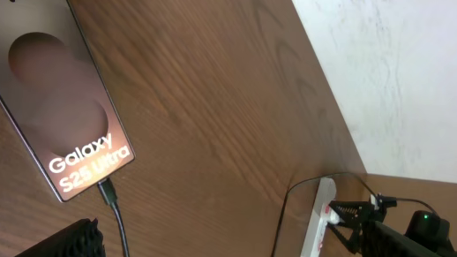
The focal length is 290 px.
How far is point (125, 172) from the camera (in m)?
0.295
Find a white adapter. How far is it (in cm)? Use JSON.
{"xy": [323, 216], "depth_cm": 67.0}
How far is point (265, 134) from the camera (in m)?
0.506
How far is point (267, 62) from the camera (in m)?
0.495
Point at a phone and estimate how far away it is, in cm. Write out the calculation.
Pixel: (18, 31)
Edge pixels: (2, 105), (89, 52)
Span in the image = sqrt((89 - 2)**2 + (105 - 52)**2) = 102 px
Physical span ~ 7.7 cm
Distance = focal length * physical span / span in the image = 290 * 7.7 / 102 = 21.9 cm
